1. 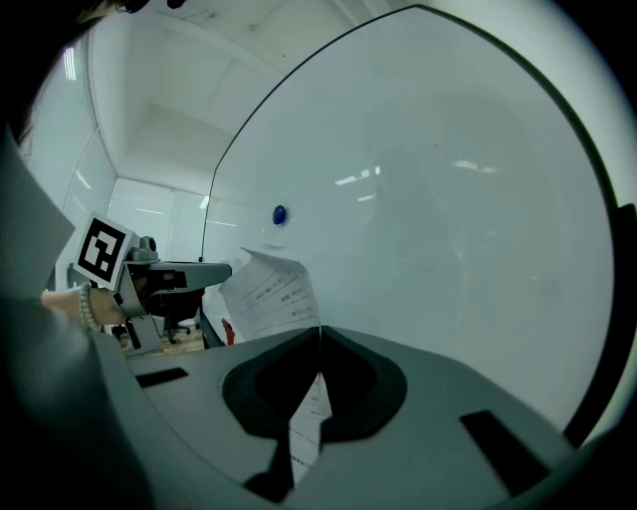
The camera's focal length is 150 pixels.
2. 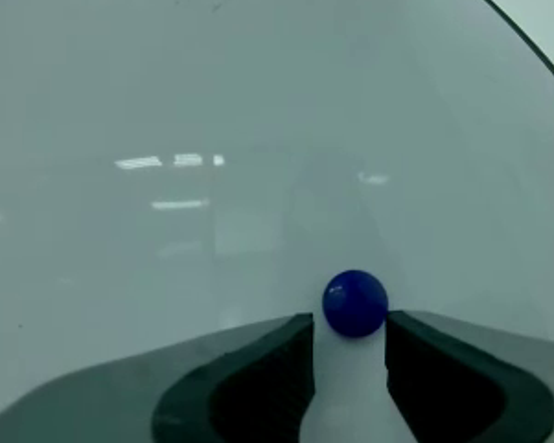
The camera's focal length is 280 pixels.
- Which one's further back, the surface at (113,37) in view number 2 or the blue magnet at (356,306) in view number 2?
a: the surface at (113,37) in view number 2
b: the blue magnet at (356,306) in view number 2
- a
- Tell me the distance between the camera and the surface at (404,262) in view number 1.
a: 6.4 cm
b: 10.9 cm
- b
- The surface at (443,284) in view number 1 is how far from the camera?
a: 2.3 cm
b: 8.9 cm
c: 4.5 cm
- b
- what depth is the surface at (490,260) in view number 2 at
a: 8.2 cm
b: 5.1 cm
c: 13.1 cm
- c
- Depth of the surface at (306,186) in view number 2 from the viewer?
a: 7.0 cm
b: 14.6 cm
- b
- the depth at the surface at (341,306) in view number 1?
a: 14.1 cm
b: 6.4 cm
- a
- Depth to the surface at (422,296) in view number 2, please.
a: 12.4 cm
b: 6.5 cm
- a
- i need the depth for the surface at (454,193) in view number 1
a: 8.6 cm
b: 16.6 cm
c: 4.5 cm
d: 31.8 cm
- a
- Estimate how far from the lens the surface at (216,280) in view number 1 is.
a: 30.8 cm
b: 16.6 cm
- b
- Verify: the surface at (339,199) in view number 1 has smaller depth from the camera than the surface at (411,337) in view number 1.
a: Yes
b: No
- b
